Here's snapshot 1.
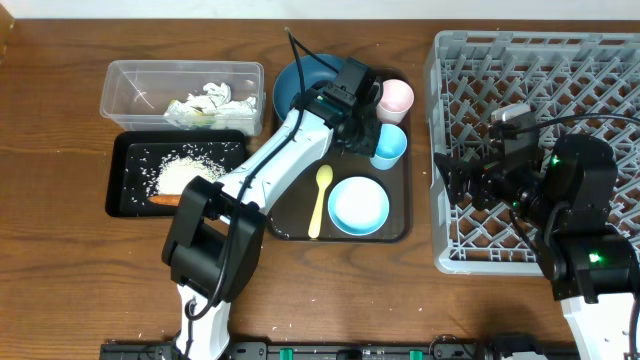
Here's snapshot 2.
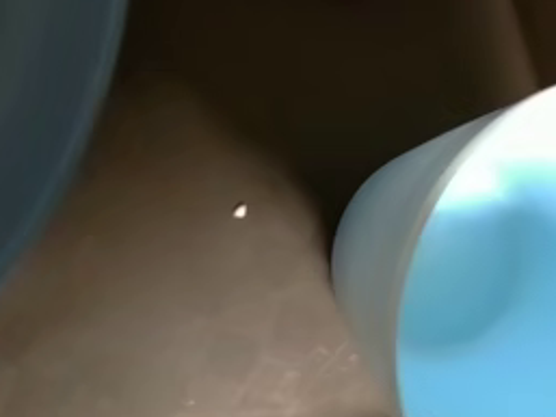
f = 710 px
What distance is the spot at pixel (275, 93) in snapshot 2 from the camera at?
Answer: 17.2 centimeters
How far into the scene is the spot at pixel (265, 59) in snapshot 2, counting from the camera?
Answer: 17.1 centimeters
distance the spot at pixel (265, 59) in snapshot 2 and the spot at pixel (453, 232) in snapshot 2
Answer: 6.3 centimeters
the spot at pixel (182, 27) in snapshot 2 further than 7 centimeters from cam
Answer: Yep
